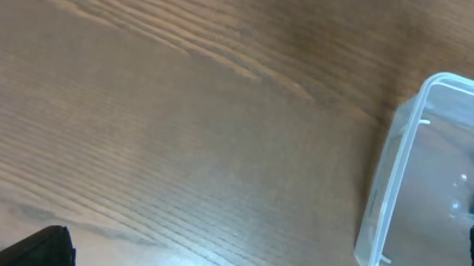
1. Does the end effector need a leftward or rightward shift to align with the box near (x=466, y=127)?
It's right for the box.
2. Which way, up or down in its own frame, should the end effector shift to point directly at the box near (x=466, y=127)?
You'd move down.
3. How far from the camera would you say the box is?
I'd say 40 cm.
